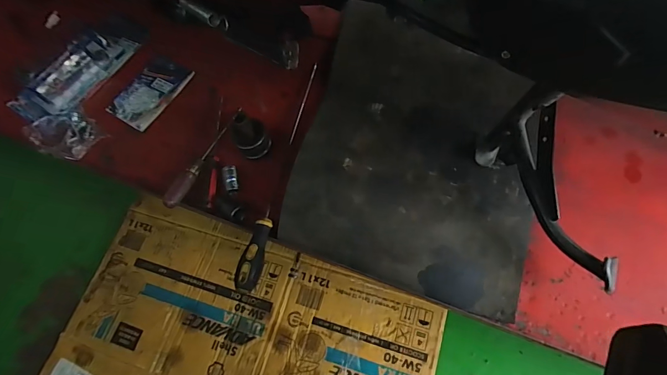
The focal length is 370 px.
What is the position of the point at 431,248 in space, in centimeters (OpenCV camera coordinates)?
(12.4, 7.8, 47.7)

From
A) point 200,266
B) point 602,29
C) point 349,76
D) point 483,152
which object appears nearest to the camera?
point 602,29

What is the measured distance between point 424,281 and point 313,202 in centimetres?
17.4

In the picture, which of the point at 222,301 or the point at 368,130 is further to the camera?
the point at 222,301

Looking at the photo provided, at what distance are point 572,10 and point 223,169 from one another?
46.7 centimetres

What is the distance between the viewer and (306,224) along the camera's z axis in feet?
1.639

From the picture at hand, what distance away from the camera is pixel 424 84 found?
0.591 m

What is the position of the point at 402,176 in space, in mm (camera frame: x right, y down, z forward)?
(96, -16, 519)

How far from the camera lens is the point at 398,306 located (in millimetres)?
591

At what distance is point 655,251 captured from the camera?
1.512 feet

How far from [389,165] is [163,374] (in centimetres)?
49.7

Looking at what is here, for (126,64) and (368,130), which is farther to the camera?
(126,64)

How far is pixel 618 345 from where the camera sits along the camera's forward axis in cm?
30.5

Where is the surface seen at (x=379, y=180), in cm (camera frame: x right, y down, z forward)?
(6.3, -1.0, 51.4)

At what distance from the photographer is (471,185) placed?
1.695 feet

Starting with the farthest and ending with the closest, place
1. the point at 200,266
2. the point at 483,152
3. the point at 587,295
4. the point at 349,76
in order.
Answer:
1. the point at 200,266
2. the point at 349,76
3. the point at 483,152
4. the point at 587,295

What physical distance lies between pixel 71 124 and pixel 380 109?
1.749 ft

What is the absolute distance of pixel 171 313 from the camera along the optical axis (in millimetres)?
643

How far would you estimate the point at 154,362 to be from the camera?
2.017ft

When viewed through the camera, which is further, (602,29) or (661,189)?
(661,189)

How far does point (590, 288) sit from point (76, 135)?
80.4cm

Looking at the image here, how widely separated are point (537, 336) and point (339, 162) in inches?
12.69

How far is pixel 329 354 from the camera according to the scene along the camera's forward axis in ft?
1.901
